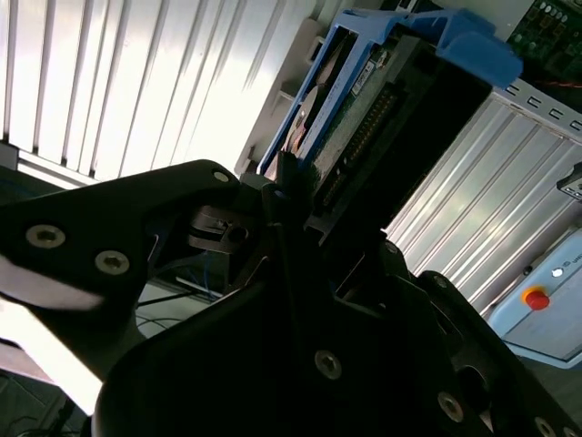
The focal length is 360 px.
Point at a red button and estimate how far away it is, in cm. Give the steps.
Pixel: (536, 297)
Endpoints: (535, 286), (535, 309)
Size in pixels = 309 − 286 = 23 px
True size ≈ 3.6 cm
Distance = focal length × true size / size in pixels = 360 × 3.6 / 23 = 56.3 cm
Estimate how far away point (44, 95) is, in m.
0.46
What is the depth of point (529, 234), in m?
0.54
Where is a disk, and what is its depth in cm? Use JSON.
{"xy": [364, 123], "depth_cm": 11.1}
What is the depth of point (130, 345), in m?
0.07
